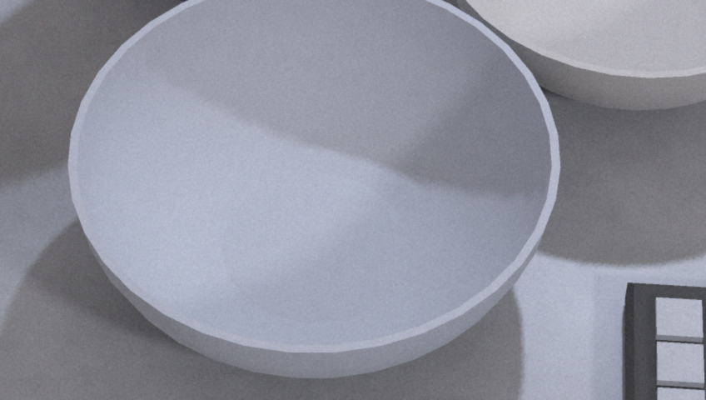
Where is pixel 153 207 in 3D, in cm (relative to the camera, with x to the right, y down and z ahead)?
(-7.2, 0.3, 81.9)

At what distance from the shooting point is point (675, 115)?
869 mm

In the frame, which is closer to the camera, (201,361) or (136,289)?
(136,289)

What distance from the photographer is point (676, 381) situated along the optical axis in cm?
77.2

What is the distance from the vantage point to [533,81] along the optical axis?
31.52 inches

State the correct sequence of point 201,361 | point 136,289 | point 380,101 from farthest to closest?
point 380,101 → point 201,361 → point 136,289

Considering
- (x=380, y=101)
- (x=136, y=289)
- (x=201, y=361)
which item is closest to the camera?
(x=136, y=289)

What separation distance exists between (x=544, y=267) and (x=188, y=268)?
13.0cm

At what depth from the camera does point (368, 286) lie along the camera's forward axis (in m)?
0.812

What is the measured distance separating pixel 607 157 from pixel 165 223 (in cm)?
17.0

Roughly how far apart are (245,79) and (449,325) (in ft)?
0.509

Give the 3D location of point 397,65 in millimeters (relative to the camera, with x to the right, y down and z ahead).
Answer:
(17, -50, 844)

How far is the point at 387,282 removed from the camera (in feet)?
2.668

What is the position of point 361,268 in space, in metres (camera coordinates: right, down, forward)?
(0.003, 0.025, 0.817)

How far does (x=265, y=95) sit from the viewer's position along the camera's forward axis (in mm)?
849

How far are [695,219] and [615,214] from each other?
30 millimetres

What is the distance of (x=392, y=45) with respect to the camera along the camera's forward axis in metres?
0.842

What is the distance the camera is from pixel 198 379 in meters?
0.791

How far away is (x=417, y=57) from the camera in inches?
33.06

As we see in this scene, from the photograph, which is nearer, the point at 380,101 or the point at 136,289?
the point at 136,289

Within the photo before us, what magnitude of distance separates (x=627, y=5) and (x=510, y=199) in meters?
0.130

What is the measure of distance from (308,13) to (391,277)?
106 millimetres
